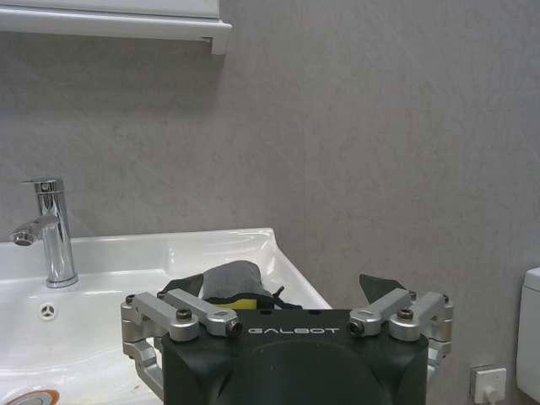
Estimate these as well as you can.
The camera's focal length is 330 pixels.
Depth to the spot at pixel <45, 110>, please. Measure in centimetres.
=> Around 61.9 centimetres.
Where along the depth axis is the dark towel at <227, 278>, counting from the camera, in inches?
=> Around 19.1 inches.
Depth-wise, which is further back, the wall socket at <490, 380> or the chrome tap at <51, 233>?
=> The wall socket.
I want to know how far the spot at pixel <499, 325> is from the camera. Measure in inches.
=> Around 34.7 inches.
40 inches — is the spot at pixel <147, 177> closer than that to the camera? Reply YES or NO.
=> YES.
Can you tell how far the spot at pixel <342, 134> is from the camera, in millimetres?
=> Around 741 millimetres.
